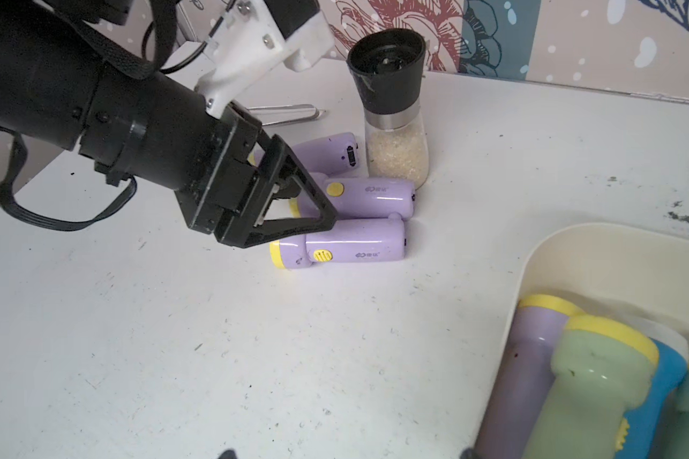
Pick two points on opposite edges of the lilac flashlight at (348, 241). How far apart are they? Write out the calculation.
Real span ≈ 11.9 cm
Edge pixels: (270, 248), (405, 237)
Span in pixels = √((405 − 270)² + (248 − 237)²) = 135 px
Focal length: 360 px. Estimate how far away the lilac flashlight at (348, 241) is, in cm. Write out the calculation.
Depth = focal length × real span ÷ span in pixels = 360 × 11.9 ÷ 135 = 31.7 cm
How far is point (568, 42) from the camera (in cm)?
41.2
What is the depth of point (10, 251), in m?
0.46
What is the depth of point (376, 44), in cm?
30.5
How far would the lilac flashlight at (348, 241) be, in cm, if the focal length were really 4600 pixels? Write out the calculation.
Depth = focal length × real span ÷ span in pixels = 4600 × 11.9 ÷ 135 = 405.5 cm
